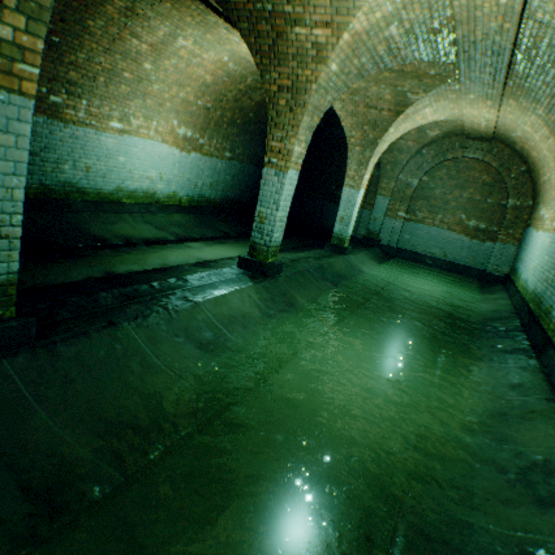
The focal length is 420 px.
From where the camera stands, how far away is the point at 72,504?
2397 millimetres

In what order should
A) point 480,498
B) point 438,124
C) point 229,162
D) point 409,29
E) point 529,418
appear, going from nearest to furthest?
point 480,498, point 529,418, point 409,29, point 438,124, point 229,162

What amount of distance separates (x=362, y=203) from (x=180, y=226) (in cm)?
765

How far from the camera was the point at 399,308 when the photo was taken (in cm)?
939

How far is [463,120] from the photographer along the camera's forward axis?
466 inches

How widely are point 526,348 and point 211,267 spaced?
18.9ft

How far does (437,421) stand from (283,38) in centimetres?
554

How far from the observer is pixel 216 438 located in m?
3.50

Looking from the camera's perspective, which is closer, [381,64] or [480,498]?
[480,498]

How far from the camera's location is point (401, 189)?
51.1 feet

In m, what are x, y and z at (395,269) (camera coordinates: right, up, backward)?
(3.87, 0.26, -13.86)

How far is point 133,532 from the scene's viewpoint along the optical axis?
246 centimetres

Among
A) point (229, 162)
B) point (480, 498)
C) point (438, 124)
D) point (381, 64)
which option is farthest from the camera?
point (229, 162)

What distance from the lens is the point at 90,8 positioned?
24.8ft

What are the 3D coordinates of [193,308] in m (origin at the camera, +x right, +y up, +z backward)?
(-1.05, -0.39, -5.14)

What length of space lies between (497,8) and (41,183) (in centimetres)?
831

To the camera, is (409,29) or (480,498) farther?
(409,29)

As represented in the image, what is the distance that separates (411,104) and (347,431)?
8396mm

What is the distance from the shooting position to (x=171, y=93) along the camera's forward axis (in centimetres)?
1070

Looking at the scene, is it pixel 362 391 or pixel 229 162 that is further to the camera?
pixel 229 162

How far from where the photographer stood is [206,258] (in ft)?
32.3

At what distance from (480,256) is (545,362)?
997cm

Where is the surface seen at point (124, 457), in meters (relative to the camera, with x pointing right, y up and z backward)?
(-1.07, -1.27, -2.85)
